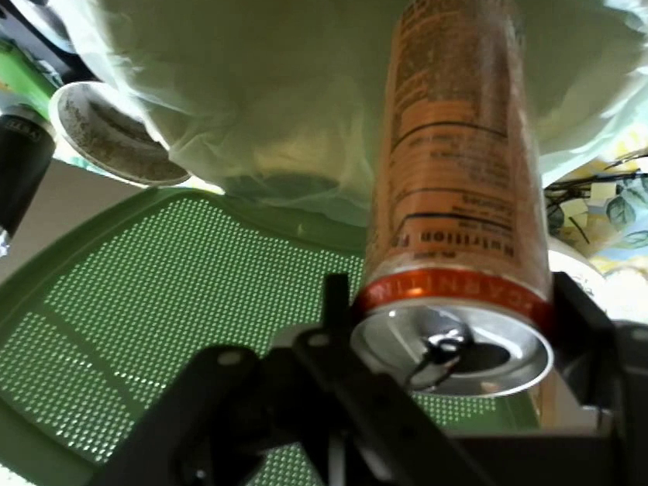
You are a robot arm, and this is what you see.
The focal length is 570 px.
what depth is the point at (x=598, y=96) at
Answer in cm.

26.3 cm

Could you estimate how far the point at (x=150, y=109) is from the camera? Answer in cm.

31.5 cm

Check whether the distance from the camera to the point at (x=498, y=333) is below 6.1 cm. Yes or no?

No

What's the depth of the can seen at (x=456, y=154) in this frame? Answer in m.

0.154 m

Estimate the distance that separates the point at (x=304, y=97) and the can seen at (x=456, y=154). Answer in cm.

19.5 cm

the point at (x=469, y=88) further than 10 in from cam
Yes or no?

No

